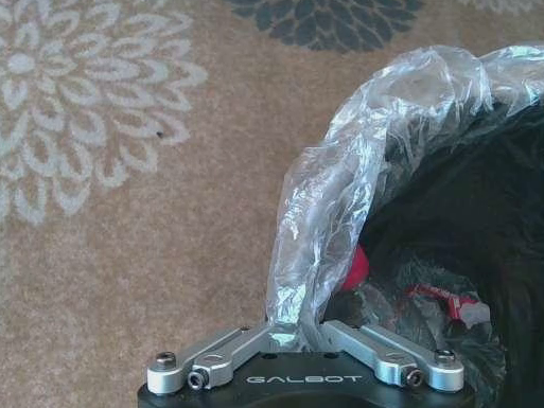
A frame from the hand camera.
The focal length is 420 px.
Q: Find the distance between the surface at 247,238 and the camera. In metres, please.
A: roughly 0.487 m
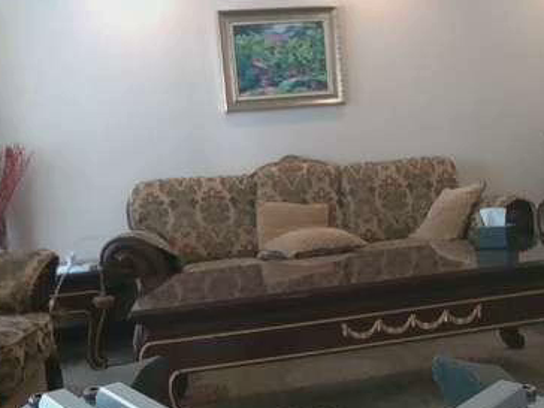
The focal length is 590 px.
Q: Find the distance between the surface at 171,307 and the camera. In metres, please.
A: roughly 1.663 m
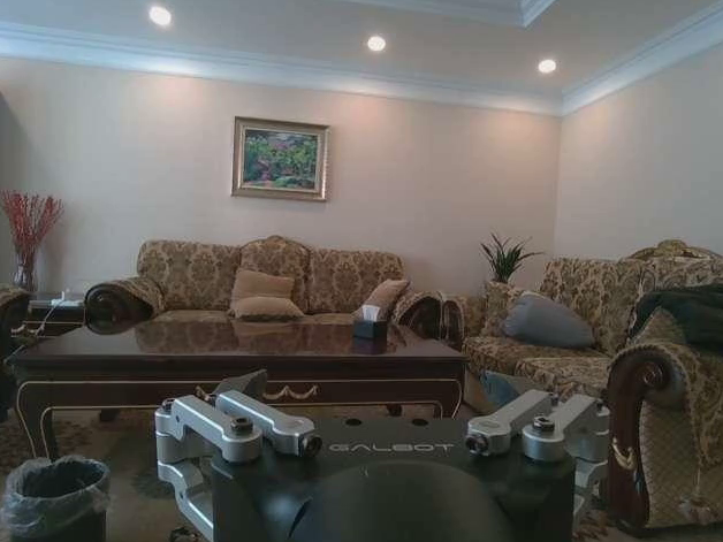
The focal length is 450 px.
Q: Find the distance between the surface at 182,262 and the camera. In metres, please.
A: roughly 3.378 m
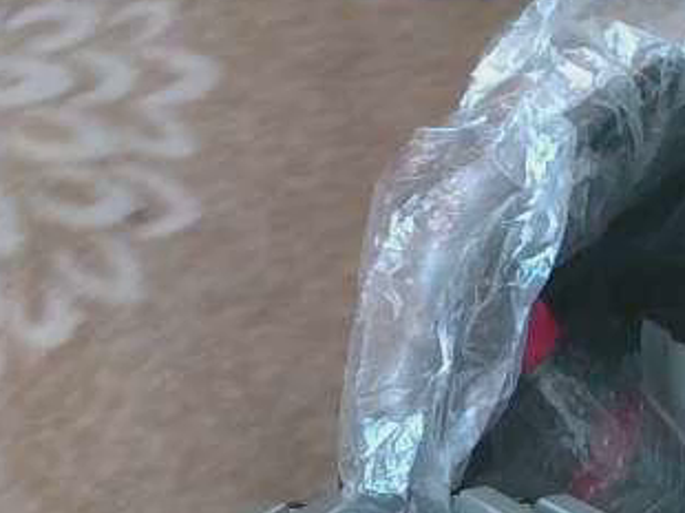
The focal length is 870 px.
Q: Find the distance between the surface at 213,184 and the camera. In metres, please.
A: roughly 0.521 m
